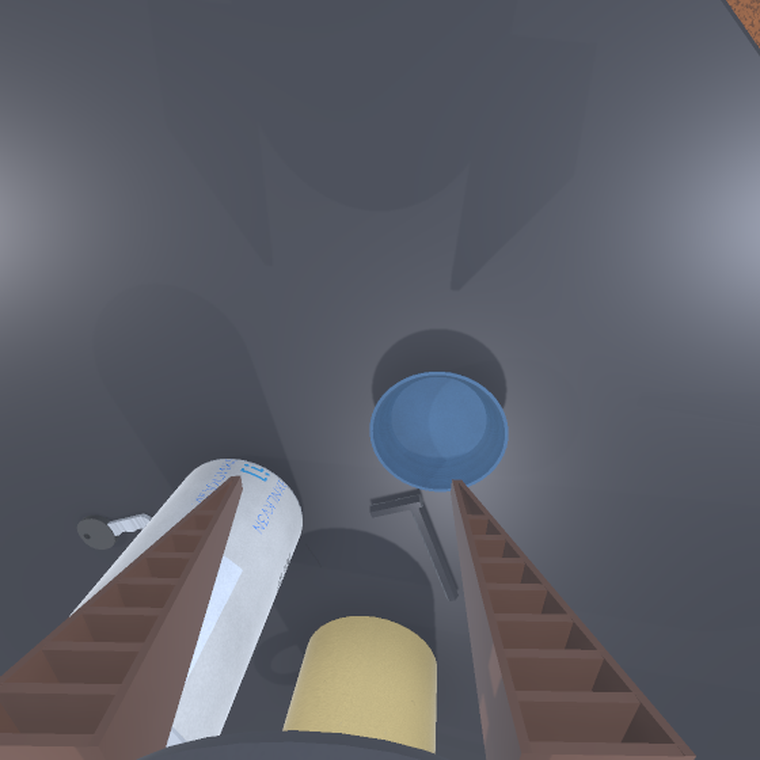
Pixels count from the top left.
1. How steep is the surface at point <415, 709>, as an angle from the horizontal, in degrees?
90°
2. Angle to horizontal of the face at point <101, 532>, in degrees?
0°
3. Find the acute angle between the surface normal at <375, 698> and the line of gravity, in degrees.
90°
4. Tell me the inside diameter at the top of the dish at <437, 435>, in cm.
5.5 cm
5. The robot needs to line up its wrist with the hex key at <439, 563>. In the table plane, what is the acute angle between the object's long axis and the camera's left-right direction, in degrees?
70°
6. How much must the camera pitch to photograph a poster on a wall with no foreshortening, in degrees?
65°
